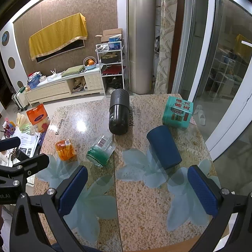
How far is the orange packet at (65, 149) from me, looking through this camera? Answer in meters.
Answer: 0.319 m from the camera.
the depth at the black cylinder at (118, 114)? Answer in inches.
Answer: Approximately 15.1 in.
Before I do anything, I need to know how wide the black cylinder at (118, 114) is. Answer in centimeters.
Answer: About 7.1 cm.
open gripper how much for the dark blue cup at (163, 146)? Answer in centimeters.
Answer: About 6.3 cm.
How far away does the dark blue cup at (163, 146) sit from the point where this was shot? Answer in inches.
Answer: Its depth is about 12.8 in.
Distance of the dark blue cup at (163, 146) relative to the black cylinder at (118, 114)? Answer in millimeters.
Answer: The distance is about 176 mm.
